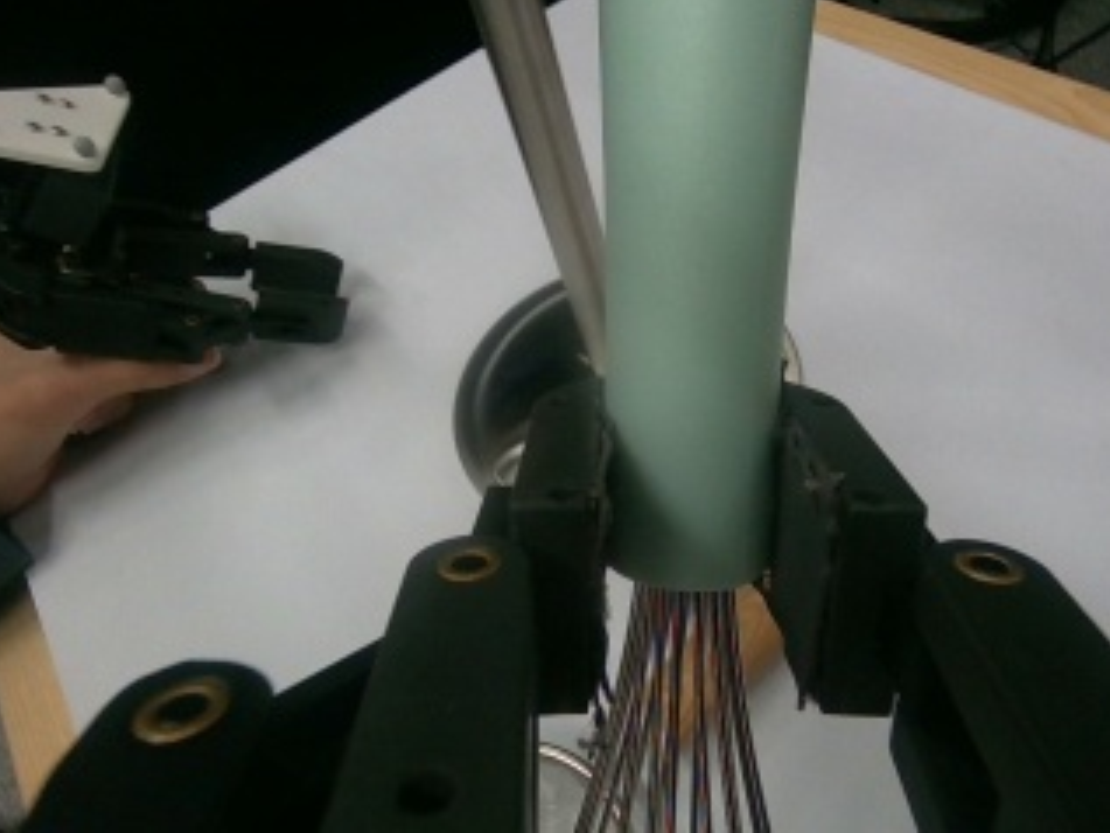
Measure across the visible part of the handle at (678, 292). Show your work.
Physical size ≈ 2.1 cm
Endpoints: (607, 292), (786, 292)
Apparent size = 786 - 607 = 179 px
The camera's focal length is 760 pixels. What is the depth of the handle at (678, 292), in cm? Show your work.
Depth = focal length * physical size / apparent size = 760 * 2.1 / 179 = 8.9 cm
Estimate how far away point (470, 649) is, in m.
0.060
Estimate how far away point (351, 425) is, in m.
0.344
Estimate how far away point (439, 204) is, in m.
0.425
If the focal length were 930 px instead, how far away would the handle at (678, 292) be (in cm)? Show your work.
Depth = focal length * physical size / apparent size = 930 * 2.1 / 179 = 10.9 cm
